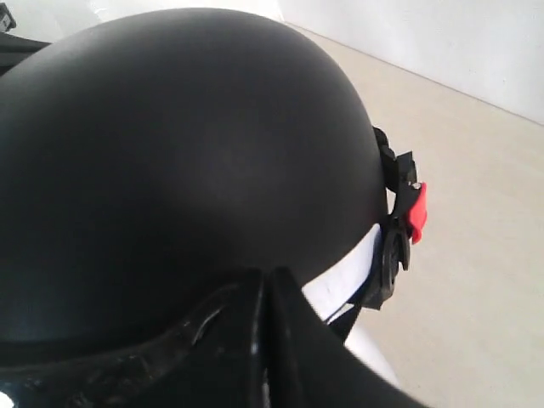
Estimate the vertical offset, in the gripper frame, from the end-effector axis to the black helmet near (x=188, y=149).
You'd move 4.0cm up.
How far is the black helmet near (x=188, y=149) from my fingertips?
My estimate: 4.9cm.
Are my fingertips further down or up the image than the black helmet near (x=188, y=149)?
The fingertips are further down in the image.
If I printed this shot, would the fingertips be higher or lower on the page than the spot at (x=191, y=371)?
In the shot, the fingertips appear higher than the spot at (x=191, y=371).
